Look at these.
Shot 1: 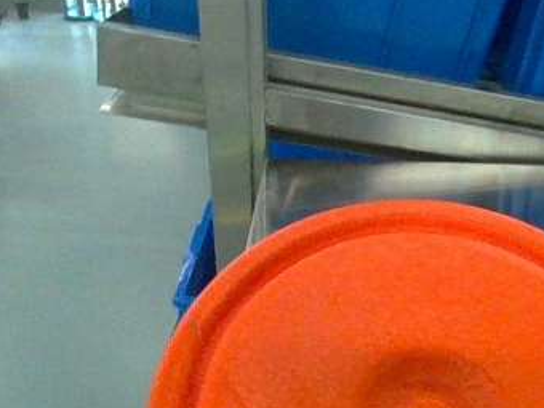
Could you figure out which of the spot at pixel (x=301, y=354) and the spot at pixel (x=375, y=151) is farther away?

spot at pixel (x=375, y=151)

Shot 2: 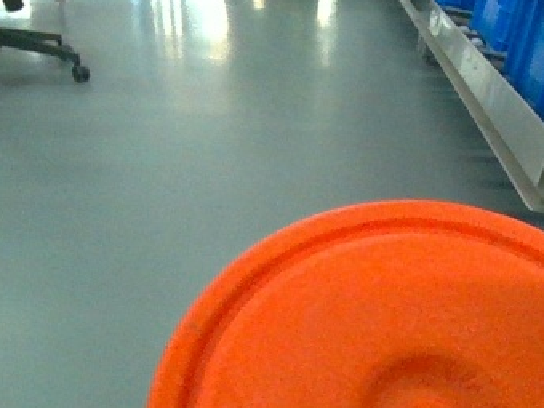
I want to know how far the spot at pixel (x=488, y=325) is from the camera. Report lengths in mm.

63

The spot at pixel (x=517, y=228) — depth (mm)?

67

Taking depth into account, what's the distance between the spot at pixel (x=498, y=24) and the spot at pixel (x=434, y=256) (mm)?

1336

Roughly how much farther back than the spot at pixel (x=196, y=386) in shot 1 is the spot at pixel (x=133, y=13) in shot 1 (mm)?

744

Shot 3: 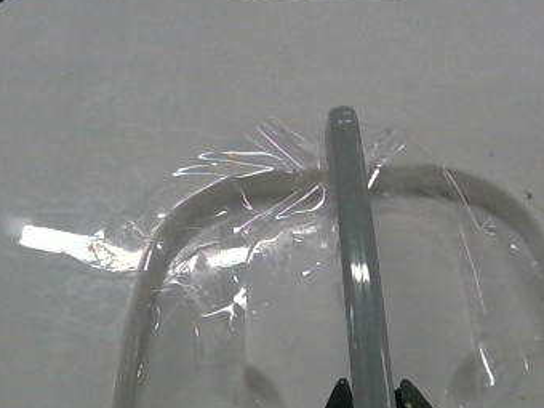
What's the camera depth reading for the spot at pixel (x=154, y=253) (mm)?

144

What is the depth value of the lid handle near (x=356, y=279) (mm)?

93

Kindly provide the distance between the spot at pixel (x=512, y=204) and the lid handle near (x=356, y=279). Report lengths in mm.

70

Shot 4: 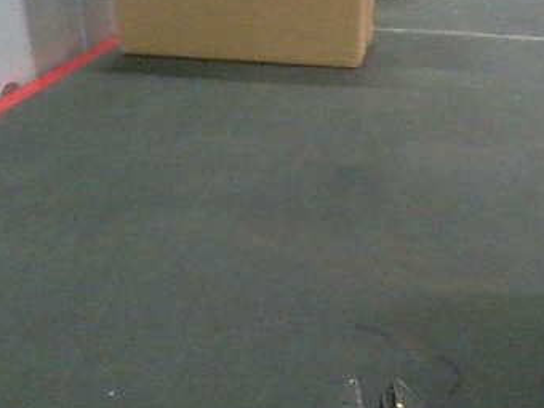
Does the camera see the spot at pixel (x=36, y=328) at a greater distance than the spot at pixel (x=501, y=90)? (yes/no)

No

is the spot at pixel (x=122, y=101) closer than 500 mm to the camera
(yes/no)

No

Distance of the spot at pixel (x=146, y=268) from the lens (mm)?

586

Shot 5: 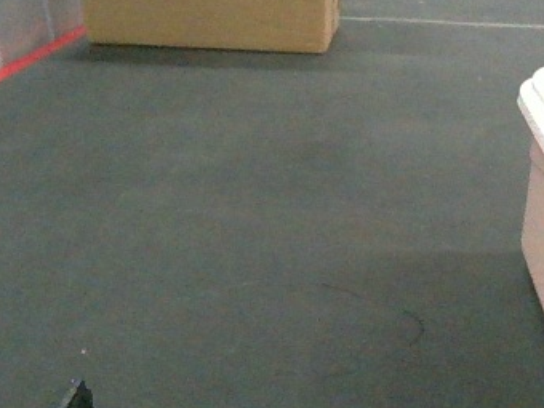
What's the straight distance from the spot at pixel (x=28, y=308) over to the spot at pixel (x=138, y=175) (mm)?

258

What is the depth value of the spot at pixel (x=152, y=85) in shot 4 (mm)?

1092

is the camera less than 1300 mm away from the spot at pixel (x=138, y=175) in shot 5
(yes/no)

Yes

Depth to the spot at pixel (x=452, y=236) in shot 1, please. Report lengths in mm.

66

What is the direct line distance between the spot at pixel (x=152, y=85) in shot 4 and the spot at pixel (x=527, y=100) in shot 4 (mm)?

604

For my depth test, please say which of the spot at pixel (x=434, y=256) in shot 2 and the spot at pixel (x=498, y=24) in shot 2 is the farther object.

spot at pixel (x=498, y=24) in shot 2

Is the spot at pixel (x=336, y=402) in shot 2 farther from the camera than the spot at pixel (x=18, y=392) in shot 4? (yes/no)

No

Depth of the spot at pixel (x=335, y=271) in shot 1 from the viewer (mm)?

66

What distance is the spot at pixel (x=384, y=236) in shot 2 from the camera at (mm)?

66

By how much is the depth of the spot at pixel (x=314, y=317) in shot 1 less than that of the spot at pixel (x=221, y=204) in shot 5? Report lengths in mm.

595

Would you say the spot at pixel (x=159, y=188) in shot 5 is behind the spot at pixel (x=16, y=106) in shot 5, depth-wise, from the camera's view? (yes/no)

No

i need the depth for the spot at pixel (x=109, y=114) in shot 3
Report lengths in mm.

173

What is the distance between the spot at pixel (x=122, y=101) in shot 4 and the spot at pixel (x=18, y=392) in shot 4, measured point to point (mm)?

647

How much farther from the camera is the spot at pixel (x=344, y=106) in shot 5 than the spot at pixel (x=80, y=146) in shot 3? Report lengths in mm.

768

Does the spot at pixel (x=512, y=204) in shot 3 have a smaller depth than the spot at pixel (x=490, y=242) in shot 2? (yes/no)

No

